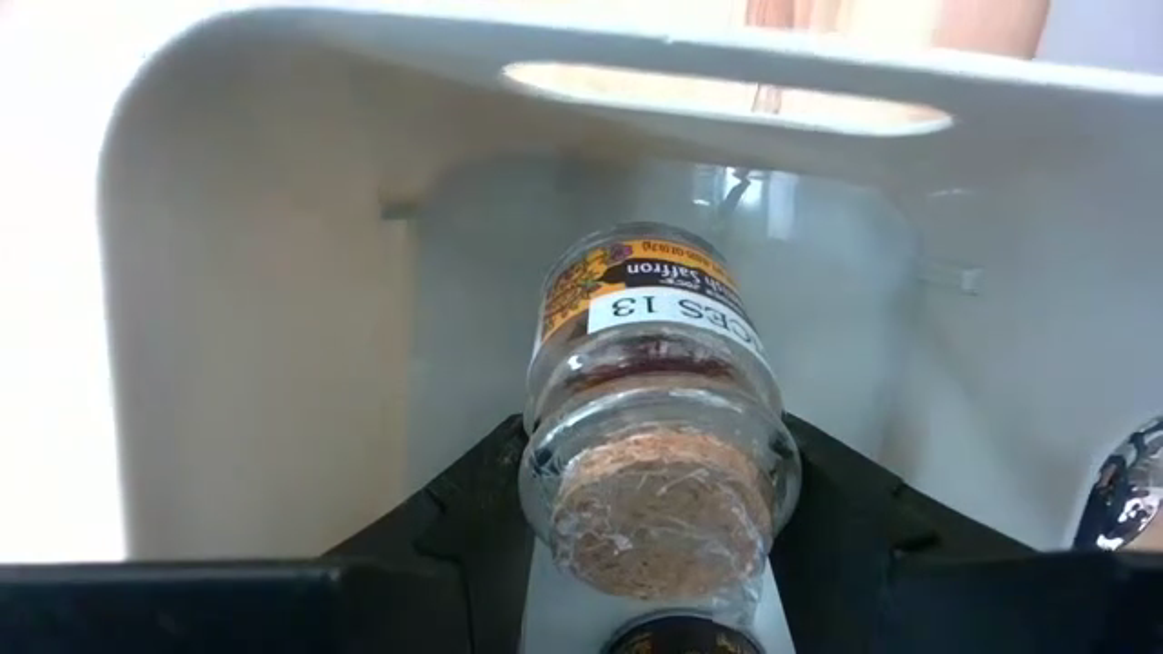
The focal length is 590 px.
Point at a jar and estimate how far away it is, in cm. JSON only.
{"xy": [660, 464], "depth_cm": 7.2}
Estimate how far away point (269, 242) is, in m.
0.093
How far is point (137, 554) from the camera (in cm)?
7.4
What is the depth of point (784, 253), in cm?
13.8
